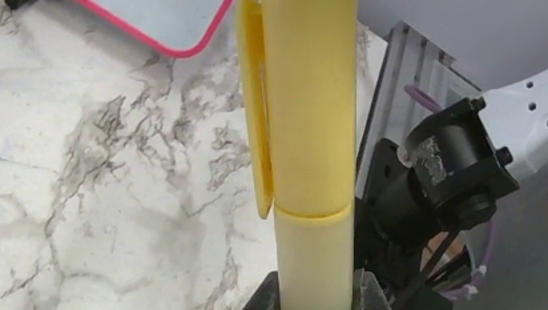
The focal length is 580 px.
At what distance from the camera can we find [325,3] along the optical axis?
8.5cm

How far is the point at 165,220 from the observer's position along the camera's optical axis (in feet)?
1.417

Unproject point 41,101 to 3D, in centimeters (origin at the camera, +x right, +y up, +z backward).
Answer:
(-16.4, 3.6, -44.1)

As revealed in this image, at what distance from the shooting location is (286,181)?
0.098 m

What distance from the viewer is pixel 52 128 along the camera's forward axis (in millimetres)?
433

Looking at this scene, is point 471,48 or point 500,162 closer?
point 500,162

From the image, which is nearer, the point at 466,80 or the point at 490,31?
the point at 490,31

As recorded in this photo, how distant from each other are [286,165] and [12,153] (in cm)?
35.7

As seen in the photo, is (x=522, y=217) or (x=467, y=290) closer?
(x=467, y=290)

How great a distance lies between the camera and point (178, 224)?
1.426 ft

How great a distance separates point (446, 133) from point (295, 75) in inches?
14.42

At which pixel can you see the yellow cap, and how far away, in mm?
(306,59), 88 mm

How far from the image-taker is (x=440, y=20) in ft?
2.353

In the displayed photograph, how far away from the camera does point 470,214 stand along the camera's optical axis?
421 millimetres

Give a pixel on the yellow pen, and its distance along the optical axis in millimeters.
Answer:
(310, 245), 102 millimeters

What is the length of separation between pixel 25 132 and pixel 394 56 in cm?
43.2

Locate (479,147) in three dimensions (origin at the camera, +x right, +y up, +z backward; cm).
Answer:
(15.4, 0.6, -41.8)

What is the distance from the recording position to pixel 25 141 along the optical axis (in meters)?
0.418

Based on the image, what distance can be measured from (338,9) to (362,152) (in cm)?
49.8
